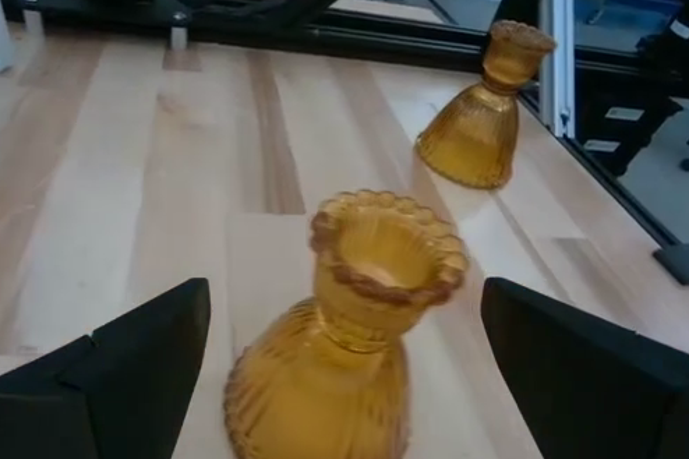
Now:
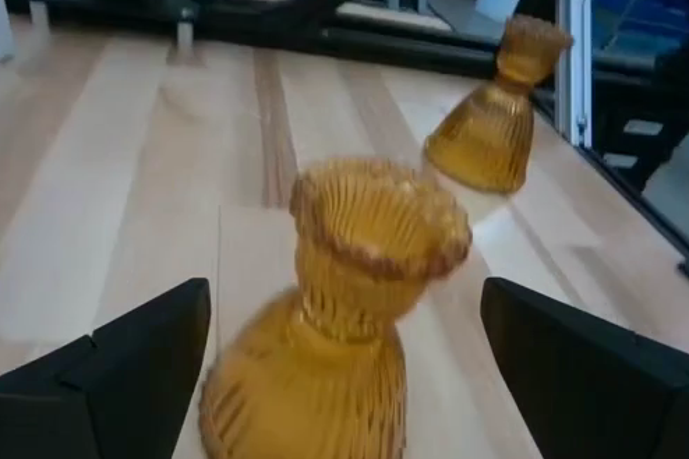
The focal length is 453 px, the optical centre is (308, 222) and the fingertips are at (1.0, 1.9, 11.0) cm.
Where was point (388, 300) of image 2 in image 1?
[396, 321]
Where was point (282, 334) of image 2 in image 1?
[301, 341]
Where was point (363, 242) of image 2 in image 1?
[373, 268]
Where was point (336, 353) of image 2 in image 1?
[351, 360]
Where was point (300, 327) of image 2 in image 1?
[318, 336]
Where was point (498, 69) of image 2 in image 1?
[485, 71]
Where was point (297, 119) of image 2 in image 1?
[293, 120]
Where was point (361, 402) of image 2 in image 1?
[373, 401]
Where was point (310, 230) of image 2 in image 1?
[334, 264]
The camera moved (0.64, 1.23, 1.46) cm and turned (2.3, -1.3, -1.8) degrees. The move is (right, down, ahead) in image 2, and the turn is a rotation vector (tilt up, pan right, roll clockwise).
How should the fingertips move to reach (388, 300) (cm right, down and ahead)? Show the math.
In image 1: (396, 321)
Lens distortion: small
With the camera's turn undone = (396, 321) rotated by (-2.3, 1.3, 1.8) degrees = (404, 344)
Parallax in y = 344 - 300 = 44 px
Pixels from centre = 344 - 222 = 122 px
Depth = (focal length * move down - pixels from centre * move ahead) / parallax = (453 * 1.23 - 122 * 1.46) / 44 = (557.19 - 178.12) / 44 = 379.07 / 44 = 8.6 cm
Right of the camera = (x - centre x) * depth / focal length = (388 - 308) * 8.6 / 453 = 1.5 cm
Down from the camera = (y - centre y) * depth / focal length = (300 - 222) * 8.6 / 453 = 1.5 cm
From the fingertips = (right, down, depth) - fingertips = (1.5, 1.5, 8.6) - (1.0, 1.9, 11.0) = (0.5, -0.4, -2.4) cm
If I closed now, would that point be between the fingertips? maybe
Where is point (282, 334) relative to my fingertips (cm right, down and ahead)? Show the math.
In image 1: (301, 341)
Lens distortion: small
With the camera's turn undone = (301, 341) rotated by (-2.3, 1.3, 1.8) degrees = (307, 361)
Parallax in y = 361 - 334 = 27 px
Pixels from centre = 361 - 222 = 139 px
Depth = (focal length * move down - pixels from centre * move ahead) / parallax = (453 * 1.23 - 139 * 1.46) / 27 = (557.19 - 202.94) / 27 = 354.25 / 27 = 13.1 cm
Right of the camera = (x - centre x) * depth / focal length = (282 - 308) * 13.1 / 453 = -0.8 cm
Down from the camera = (y - centre y) * depth / focal length = (334 - 222) * 13.1 / 453 = 3.2 cm
From the fingertips = (right, down, depth) - fingertips = (-0.8, 3.2, 13.1) - (1.0, 1.9, 11.0) = (-1.8, 1.3, 2.1) cm
If I closed now, would that point be between the fingertips? no
